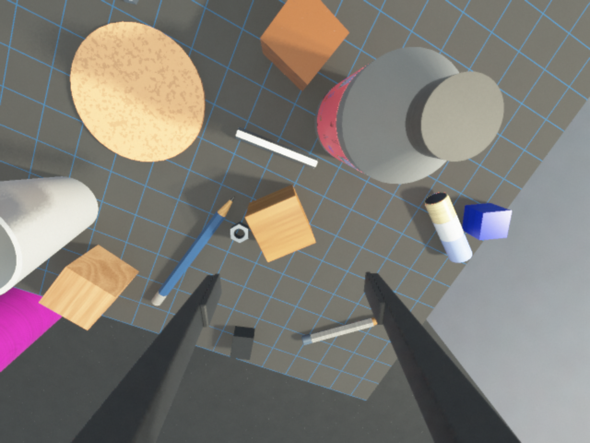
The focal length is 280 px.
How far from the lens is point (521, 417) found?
1.500 feet

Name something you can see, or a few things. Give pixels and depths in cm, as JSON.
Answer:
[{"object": "coaster", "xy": [137, 91], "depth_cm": 22.2}, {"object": "pencil", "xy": [192, 253], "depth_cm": 26.4}, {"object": "bottle", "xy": [389, 119], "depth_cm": 12.1}, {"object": "cube", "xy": [279, 223], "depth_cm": 22.4}, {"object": "battery", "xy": [448, 227], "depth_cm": 26.0}, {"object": "nut", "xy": [236, 235], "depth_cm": 26.7}]

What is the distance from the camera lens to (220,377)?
117.3cm

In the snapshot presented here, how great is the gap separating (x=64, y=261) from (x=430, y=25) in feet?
1.261

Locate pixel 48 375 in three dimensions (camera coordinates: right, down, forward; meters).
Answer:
(-0.976, 0.607, 1.112)

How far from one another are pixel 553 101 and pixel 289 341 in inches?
13.57

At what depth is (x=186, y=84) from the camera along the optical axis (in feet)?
0.730

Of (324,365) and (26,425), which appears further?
(26,425)

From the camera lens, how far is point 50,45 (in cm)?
21.2

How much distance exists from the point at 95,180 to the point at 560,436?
67.6 cm

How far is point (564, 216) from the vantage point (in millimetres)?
521

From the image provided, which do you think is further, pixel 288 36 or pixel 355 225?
pixel 355 225

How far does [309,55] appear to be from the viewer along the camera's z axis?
188 millimetres

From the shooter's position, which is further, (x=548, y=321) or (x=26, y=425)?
(x=26, y=425)

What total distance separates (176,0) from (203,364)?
1229 millimetres

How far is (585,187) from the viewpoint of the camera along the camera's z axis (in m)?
0.508

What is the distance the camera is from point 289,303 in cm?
29.9

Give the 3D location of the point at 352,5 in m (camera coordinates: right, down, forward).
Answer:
(0.044, -0.166, 0.216)
